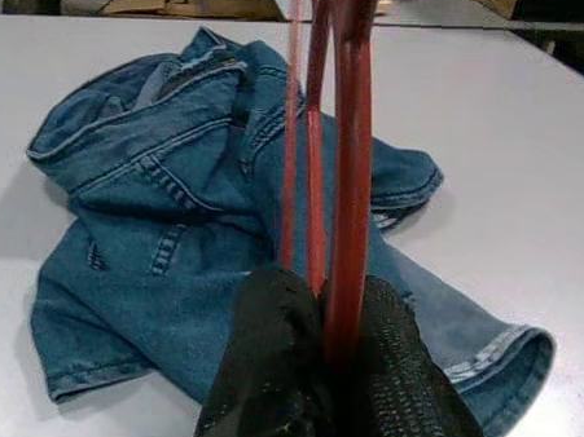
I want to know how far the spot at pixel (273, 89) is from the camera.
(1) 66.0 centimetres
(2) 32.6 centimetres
(2)
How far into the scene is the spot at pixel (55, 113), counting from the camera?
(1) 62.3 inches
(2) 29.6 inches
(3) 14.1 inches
(3)
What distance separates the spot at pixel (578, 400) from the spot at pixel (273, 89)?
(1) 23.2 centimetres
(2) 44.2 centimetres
(1)
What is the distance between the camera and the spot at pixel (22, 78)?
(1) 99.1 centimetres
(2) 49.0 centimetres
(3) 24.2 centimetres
(2)
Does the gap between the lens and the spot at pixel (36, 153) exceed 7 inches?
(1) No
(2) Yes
(2)
